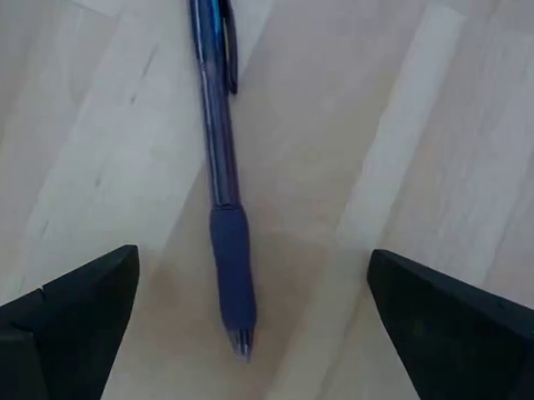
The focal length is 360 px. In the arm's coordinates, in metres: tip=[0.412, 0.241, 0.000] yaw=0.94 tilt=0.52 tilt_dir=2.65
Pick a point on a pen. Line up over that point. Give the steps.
Pen: pixel (239, 320)
Spot straight below the gripper: (255, 266)
Offset right in the picture ≈ -0.005 m
Offset up in the picture ≈ -0.016 m
Picture right, in the arm's axes = (cos(yaw), sin(yaw)) = (cos(0.94), sin(0.94)) = (0.590, 0.808)
Picture up, in the arm's axes = (-sin(yaw), cos(yaw)) = (-0.808, 0.590)
Move = offset right * picture right + offset up * picture up = -0.005 * (0.590, 0.808) + (-0.016) * (-0.808, 0.590) = (0.010, -0.013) m
New position = tip + move = (0.412, 0.241) + (0.010, -0.013) = (0.422, 0.228) m
Distance to move = sqrt(0.010^2 + (-0.013)^2) = 0.016 m
Lined up before moving (within 0.02 m)? 0.016 < 0.02, so yes
